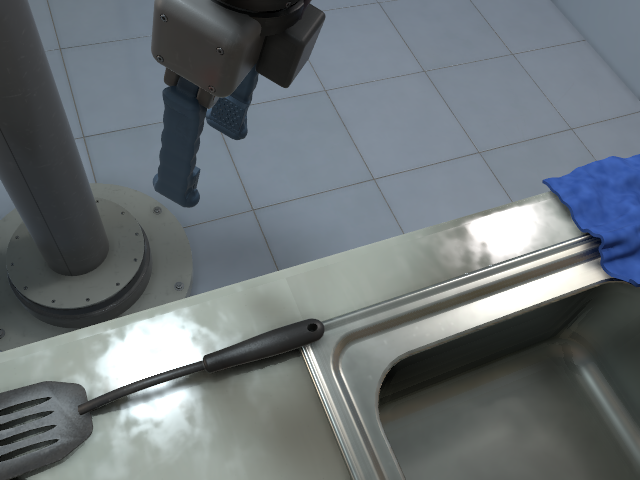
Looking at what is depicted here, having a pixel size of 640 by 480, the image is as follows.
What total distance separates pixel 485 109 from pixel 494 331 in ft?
5.107

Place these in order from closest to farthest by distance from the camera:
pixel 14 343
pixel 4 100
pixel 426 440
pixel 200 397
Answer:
pixel 200 397
pixel 426 440
pixel 4 100
pixel 14 343

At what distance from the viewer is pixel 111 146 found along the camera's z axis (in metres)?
1.725

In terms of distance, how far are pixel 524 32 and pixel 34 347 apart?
2294 mm

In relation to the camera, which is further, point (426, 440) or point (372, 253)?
point (426, 440)

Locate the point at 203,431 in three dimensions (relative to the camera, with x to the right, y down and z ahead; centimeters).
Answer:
(-10.7, 17.5, 52.0)

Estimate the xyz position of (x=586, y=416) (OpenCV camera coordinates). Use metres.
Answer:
(0.357, 0.236, 0.761)

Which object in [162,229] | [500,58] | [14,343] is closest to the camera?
[14,343]

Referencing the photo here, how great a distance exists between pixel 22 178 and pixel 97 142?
2.432ft

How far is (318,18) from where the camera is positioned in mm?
301

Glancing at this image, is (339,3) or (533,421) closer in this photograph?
(533,421)

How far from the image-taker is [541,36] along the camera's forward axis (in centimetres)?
231.5

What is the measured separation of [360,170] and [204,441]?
4.523 feet

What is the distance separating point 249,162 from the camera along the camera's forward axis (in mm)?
1767

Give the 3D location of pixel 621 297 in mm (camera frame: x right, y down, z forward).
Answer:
(374, 71, 704)

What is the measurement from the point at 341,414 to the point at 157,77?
1.631m

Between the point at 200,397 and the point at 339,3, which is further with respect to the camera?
the point at 339,3

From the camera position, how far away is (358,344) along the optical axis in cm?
59.1

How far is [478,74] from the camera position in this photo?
2.137 m

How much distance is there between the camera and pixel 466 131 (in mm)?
1971

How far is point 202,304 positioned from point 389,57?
1.746 m

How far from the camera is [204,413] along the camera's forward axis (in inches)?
20.80

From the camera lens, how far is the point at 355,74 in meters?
2.043
